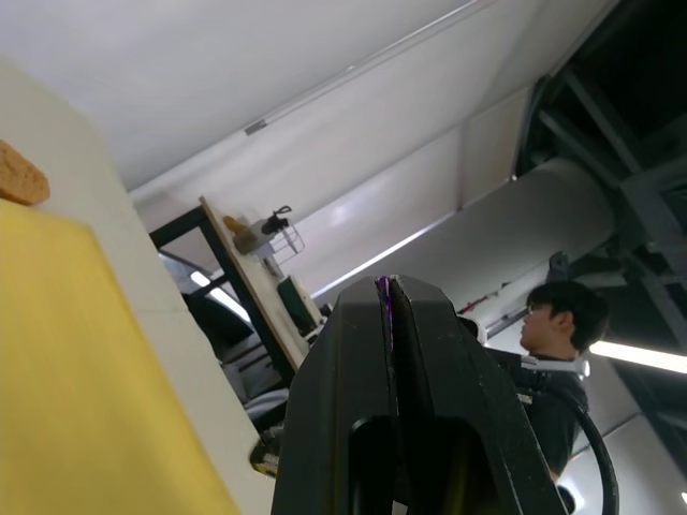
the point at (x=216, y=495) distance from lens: 18.0 inches
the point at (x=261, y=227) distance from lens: 54.4 inches
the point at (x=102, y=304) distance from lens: 18.2 inches
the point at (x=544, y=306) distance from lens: 45.6 inches
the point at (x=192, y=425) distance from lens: 21.2 inches
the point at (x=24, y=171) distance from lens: 17.2 inches
